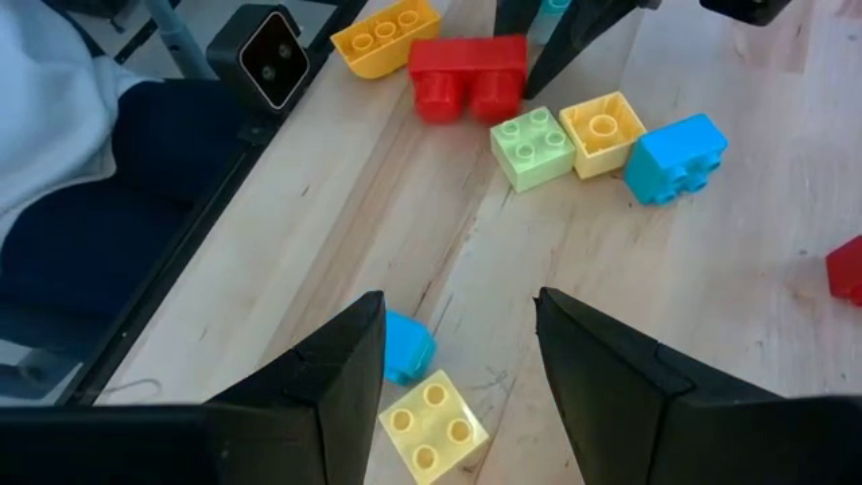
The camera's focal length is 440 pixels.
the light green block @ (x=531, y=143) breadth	3.4 centimeters
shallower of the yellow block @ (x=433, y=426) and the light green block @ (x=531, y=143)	The yellow block
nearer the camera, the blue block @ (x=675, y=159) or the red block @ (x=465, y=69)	The blue block
